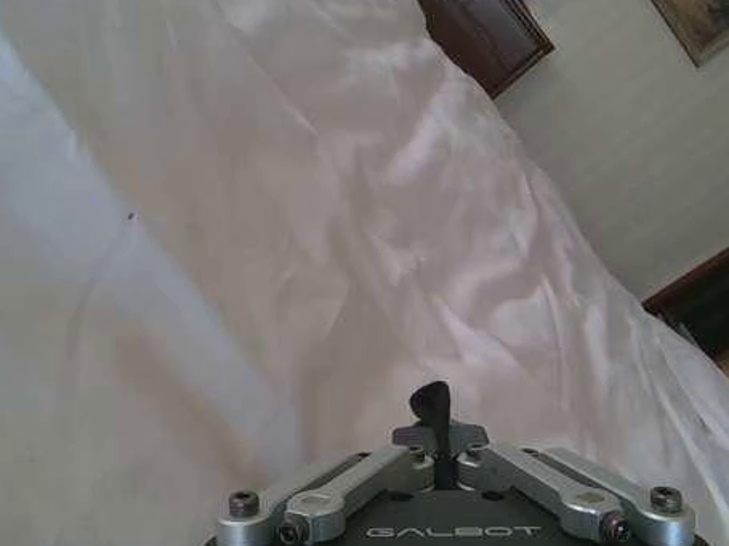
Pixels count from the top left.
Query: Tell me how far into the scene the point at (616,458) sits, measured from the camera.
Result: 496 millimetres.
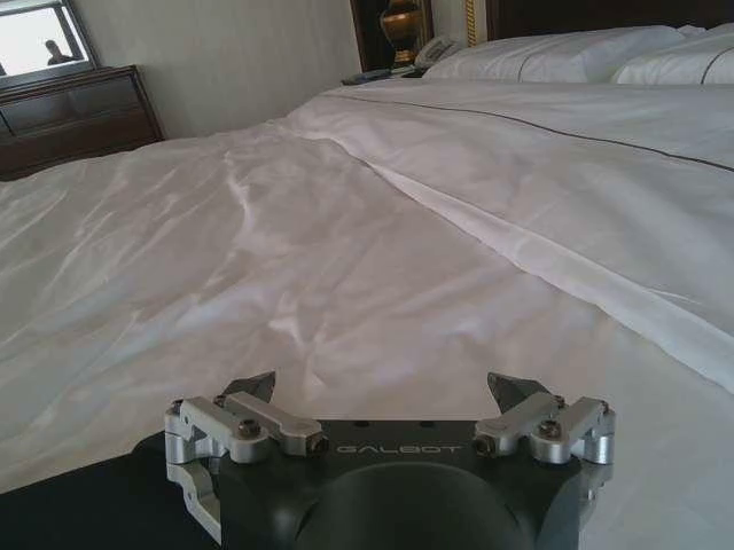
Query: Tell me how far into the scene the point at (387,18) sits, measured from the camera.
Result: 2215 millimetres.
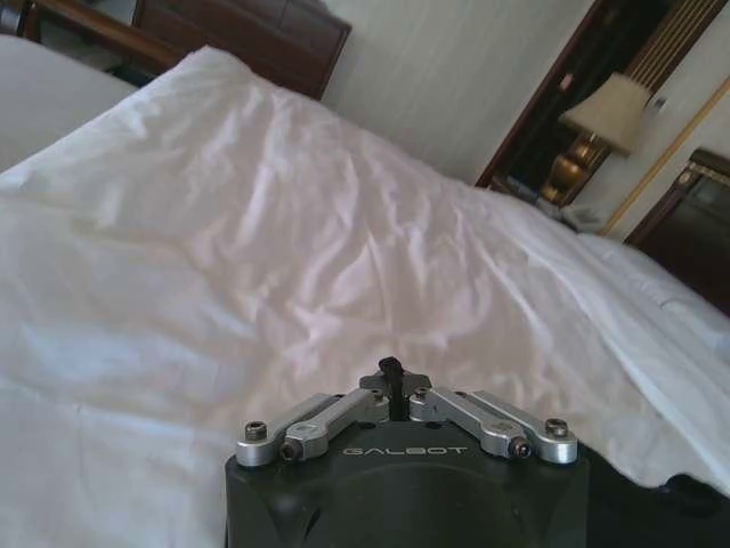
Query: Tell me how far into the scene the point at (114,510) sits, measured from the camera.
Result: 271 millimetres.
